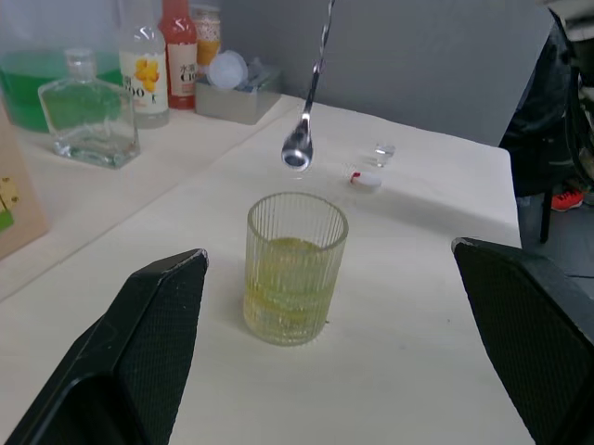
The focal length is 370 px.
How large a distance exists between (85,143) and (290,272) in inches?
13.39

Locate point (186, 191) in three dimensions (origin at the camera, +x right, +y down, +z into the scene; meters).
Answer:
(-0.129, -0.037, 0.427)

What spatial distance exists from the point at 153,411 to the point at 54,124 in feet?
1.55

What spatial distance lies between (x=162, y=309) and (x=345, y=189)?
1.358 ft

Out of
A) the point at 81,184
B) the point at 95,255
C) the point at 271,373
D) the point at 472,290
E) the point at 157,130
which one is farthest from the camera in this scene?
the point at 157,130

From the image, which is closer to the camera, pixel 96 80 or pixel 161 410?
pixel 161 410

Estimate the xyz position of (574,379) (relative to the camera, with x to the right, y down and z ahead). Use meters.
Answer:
(0.046, 0.026, 0.060)

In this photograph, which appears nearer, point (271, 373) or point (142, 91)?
point (271, 373)

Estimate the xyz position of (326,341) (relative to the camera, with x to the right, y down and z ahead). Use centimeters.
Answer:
(2.2, 8.9, 27.9)

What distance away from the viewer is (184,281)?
0.08m

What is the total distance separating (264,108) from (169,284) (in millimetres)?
613

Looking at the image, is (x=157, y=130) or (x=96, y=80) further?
(x=157, y=130)

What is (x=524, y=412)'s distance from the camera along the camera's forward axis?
0.07 m

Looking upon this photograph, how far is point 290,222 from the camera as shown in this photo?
0.28 m

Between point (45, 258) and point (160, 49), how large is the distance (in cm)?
34.5

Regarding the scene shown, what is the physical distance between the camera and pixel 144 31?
496 millimetres

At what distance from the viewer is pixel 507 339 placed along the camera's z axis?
7.6 cm

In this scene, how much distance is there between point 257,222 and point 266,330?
82mm

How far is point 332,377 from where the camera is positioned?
0.25m

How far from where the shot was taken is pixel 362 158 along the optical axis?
552 mm

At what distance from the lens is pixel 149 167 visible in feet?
1.53

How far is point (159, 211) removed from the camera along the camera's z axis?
0.39 metres

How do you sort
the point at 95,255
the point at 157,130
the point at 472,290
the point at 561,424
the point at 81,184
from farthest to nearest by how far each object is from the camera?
the point at 157,130
the point at 81,184
the point at 95,255
the point at 472,290
the point at 561,424
